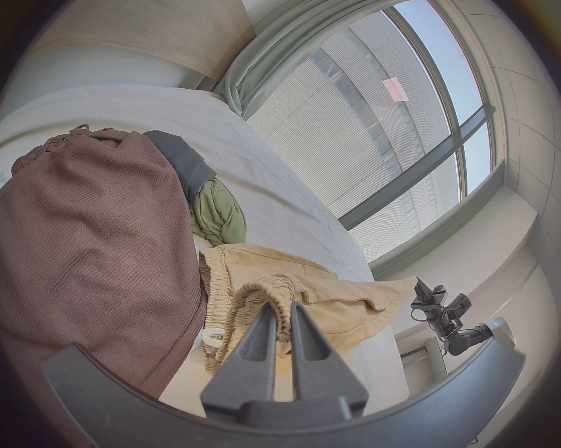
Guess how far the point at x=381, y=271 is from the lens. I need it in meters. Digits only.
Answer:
1.633
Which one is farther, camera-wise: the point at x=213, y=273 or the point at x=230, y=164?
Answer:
point at x=230, y=164
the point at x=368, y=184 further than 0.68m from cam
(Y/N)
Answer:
Y
